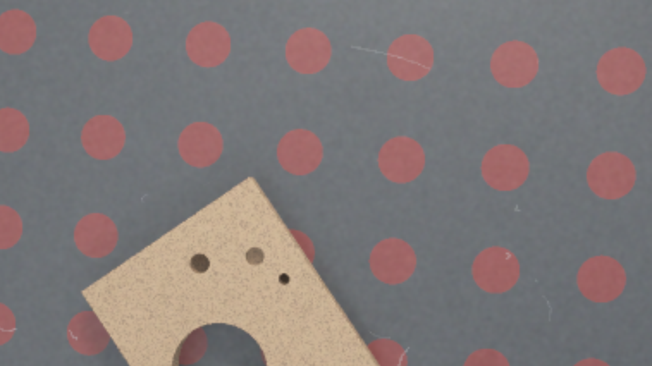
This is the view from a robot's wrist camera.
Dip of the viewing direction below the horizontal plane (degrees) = 88
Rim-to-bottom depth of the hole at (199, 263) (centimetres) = 1
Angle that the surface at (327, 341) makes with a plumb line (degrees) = 90
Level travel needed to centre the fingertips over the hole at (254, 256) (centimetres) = 4
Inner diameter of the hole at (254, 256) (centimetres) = 1
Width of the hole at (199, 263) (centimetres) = 1
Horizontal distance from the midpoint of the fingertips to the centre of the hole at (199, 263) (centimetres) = 7
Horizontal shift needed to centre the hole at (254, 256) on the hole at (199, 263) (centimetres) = 3
